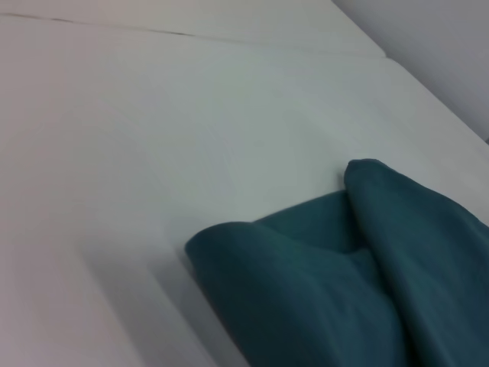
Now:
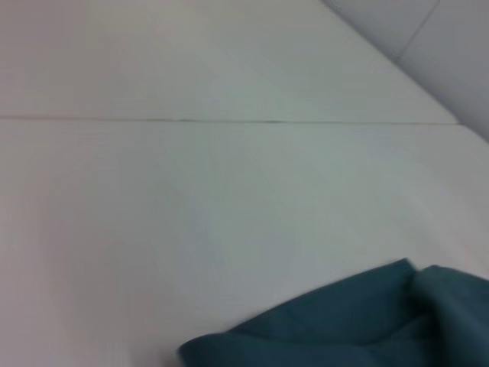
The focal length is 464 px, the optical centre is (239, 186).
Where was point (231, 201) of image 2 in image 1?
[110, 116]
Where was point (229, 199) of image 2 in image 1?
[108, 114]
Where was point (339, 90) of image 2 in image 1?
[261, 11]
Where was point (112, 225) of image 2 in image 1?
out of view
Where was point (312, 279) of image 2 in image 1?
[204, 205]
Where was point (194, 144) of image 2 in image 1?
[68, 48]
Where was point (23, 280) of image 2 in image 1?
out of view
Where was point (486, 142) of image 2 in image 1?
[413, 77]
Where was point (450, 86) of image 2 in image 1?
[380, 18]
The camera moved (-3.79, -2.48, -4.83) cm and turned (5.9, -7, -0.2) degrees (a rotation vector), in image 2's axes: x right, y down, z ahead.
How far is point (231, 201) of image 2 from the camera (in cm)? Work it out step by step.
In image 1: (110, 116)
Lens distortion: small
With the camera's turn undone = (110, 116) rotated by (-5.9, 7, 0.2) degrees = (171, 165)
Disparity in x = 171 - 231 = -60 px
Pixels from centre = 171 - 239 = -68 px
Depth = (focal length * move right - pixels from centre * move ahead) / disparity = (464 * (-3.79) - (-68) * (-4.83)) / (-60) = (-1758.56 - 328.44) / (-60) = -2087 / (-60) = 34.8 cm
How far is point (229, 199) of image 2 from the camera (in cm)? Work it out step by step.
In image 1: (108, 114)
Lens distortion: small
With the camera's turn undone = (108, 114) rotated by (-5.9, 7, 0.2) degrees = (169, 163)
Disparity in x = 169 - 229 = -60 px
Pixels from centre = 169 - 239 = -70 px
Depth = (focal length * move right - pixels from centre * move ahead) / disparity = (464 * (-3.79) - (-70) * (-4.83)) / (-60) = (-1758.56 - 338.1) / (-60) = -2096.66 / (-60) = 34.9 cm
